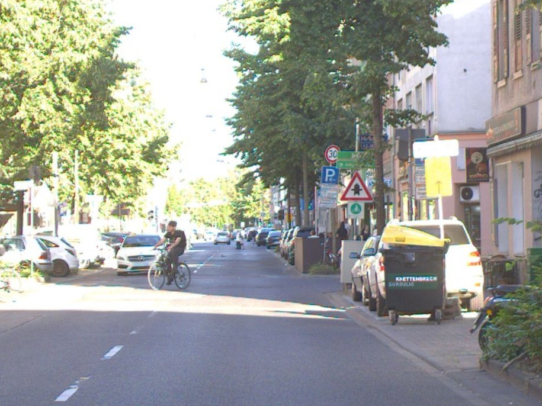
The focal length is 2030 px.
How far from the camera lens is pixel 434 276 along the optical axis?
105 ft

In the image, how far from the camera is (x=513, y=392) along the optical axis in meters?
19.0

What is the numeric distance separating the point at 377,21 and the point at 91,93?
1712cm

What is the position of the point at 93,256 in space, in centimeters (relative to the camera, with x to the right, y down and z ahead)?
(-611, 184, 6995)

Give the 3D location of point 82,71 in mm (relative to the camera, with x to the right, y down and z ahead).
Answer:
(-5620, -3902, 60485)

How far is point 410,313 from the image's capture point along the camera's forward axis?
32.1 metres

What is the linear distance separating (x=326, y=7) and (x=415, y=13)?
2.45 meters

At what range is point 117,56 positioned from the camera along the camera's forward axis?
202 ft

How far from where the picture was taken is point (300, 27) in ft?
144

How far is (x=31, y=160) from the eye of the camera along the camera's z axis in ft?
234

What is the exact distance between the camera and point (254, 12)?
45.4 metres

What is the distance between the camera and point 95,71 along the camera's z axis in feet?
199

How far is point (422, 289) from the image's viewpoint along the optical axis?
31.9 meters

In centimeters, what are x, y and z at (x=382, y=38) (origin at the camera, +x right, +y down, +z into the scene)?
(246, -361, 4489)
